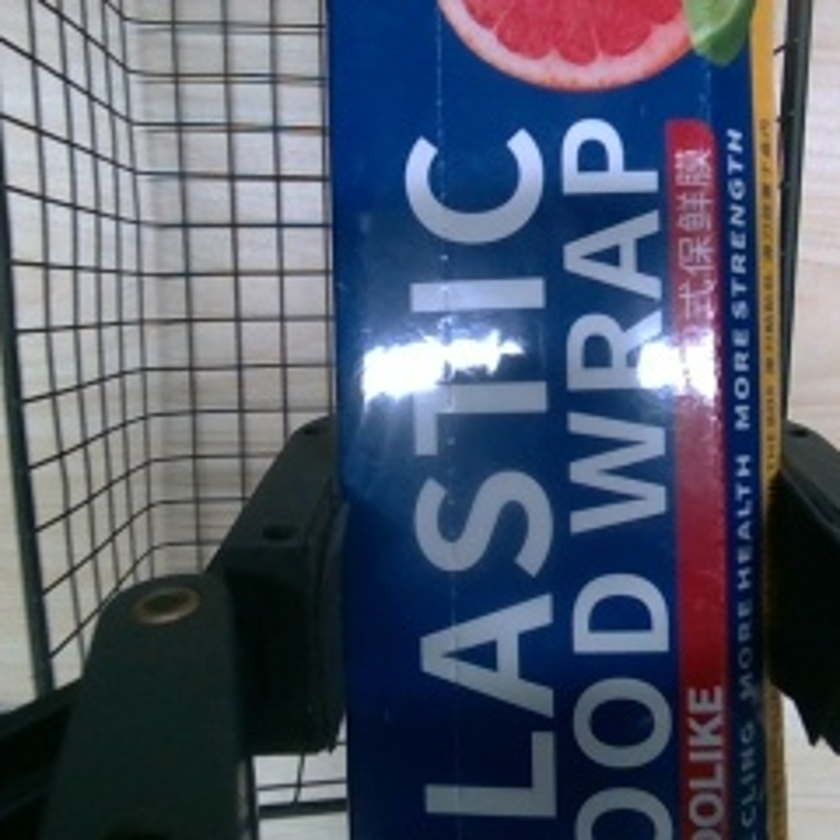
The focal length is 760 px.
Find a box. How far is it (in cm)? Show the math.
Pixel: (558, 145)
Endpoints: (342, 422), (780, 414)
Size in the image = sqrt((780 - 342)**2 + (422 - 414)**2) = 438 px
Physical size ~ 4.7 cm
Depth = focal length * physical size / size in the image = 760 * 4.7 / 438 = 8.2 cm
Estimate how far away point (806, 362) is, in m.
0.235
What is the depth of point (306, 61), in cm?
20.6
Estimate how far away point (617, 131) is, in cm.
7.8
